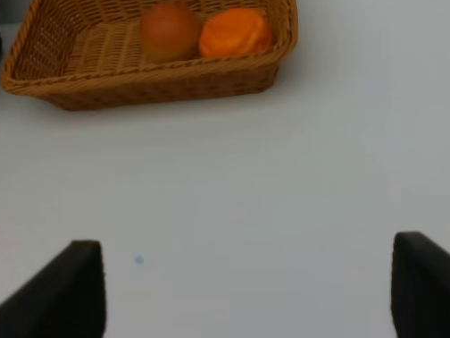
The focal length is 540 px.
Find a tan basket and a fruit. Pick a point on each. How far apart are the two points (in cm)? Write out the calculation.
Tan basket: pixel (75, 58), depth: about 62.4 cm
Fruit: pixel (169, 24), depth: about 55.4 cm
Gap in the image plane: about 11.9 cm
Depth gap = 62.4 - 55.4 = 7.0 cm
Distance = sqrt(gap in the image plane^2 + depth gap^2) = sqrt(11.9^2 + 7.0^2) = 13.8 cm
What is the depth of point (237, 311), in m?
0.394
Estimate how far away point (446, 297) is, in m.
0.091
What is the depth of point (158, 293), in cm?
41.3
